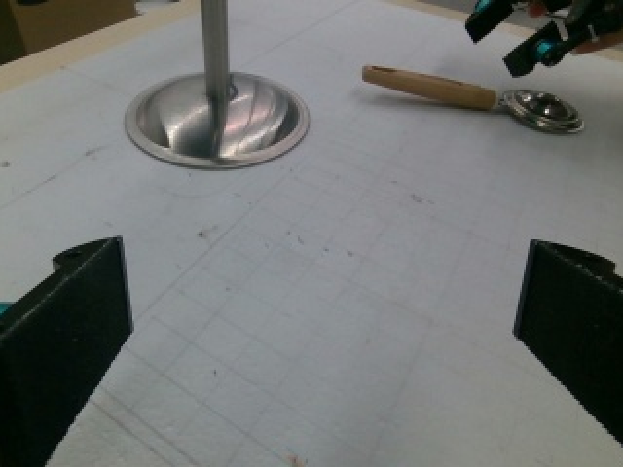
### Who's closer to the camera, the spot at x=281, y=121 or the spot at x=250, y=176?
the spot at x=250, y=176

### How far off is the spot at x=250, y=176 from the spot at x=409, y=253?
12.0 centimeters

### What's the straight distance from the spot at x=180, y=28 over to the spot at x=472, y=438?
48.1 centimeters

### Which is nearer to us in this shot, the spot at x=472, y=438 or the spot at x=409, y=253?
the spot at x=472, y=438

